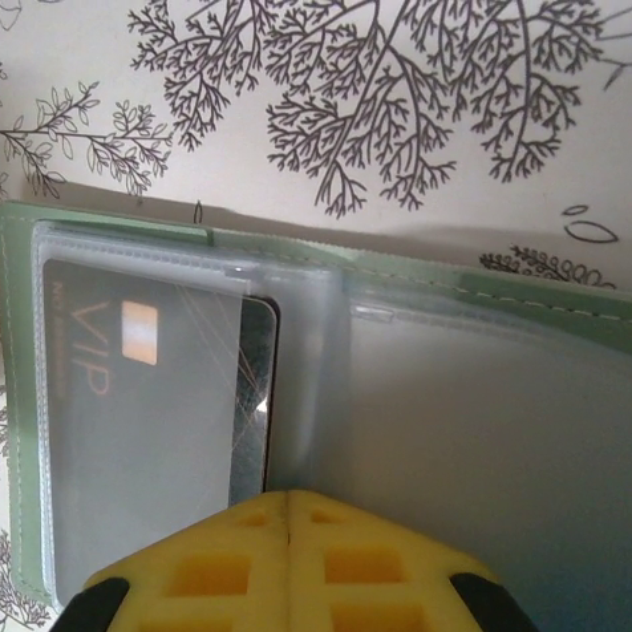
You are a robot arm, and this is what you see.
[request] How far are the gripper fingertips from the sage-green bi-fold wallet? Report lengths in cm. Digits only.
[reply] 4.3
